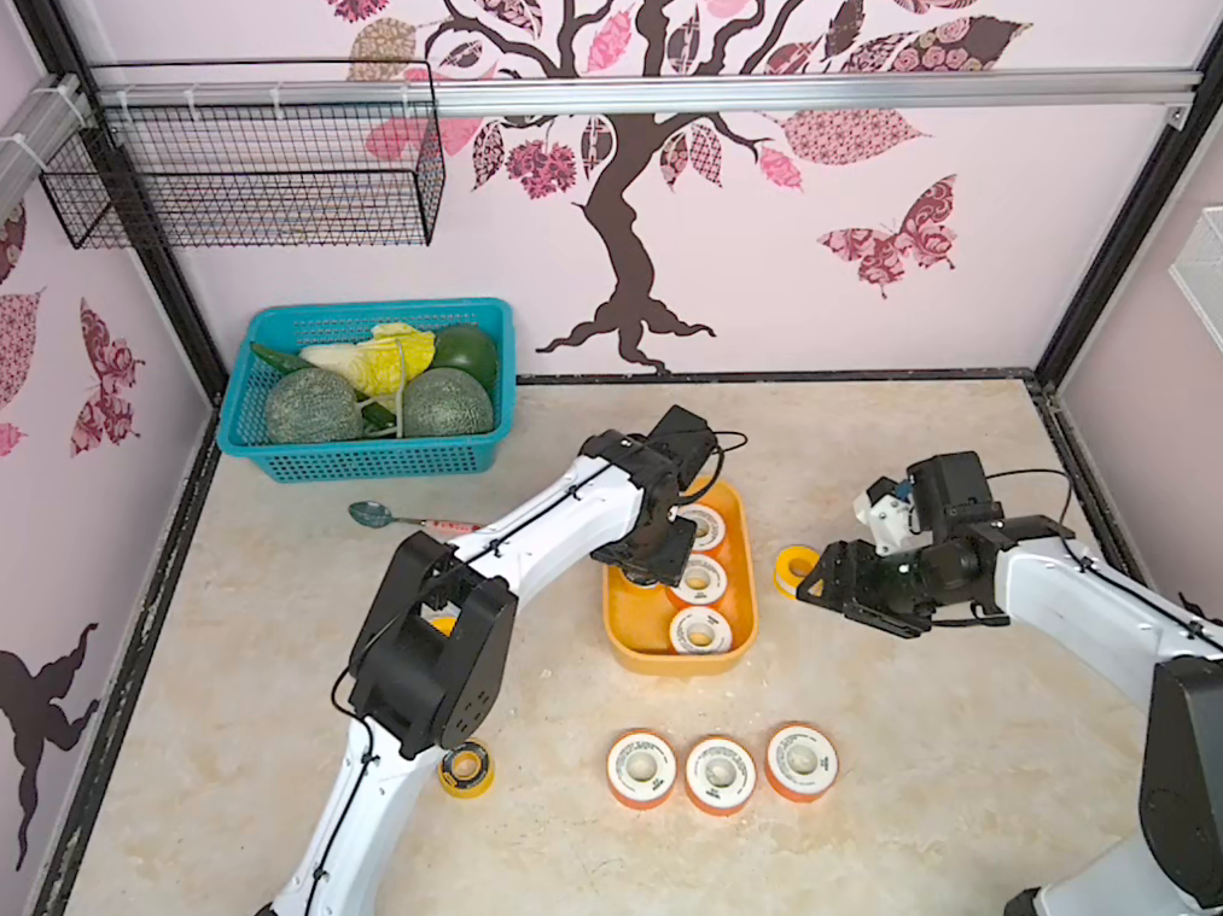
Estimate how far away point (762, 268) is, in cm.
116.5
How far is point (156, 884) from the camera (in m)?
0.82
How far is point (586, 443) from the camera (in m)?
0.74
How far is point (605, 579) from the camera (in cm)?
95.0
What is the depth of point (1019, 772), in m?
0.89
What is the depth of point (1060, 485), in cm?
113.0
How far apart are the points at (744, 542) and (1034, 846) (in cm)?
40.3
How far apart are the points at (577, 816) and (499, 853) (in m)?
0.08
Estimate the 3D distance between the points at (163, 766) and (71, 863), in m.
0.12
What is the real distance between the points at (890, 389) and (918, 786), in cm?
56.8
